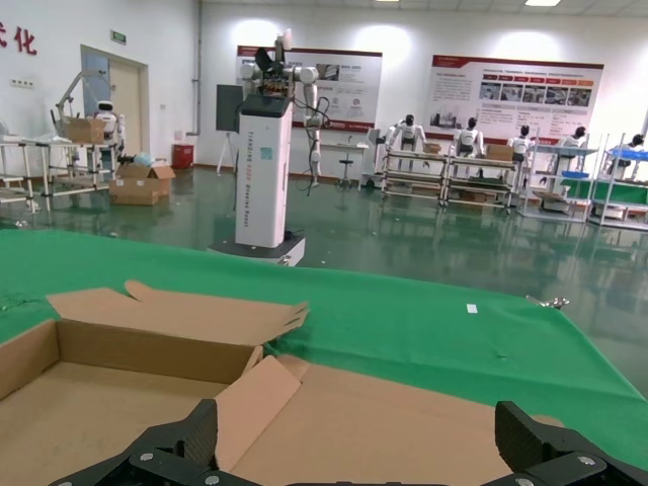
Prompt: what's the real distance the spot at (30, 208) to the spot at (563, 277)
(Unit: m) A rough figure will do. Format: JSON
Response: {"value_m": 5.2}

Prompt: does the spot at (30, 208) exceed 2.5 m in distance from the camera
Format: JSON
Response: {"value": true}

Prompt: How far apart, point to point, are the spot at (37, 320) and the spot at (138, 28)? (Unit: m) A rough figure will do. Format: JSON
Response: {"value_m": 6.7}

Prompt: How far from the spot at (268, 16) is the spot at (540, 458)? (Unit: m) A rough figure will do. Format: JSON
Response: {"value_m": 7.5}

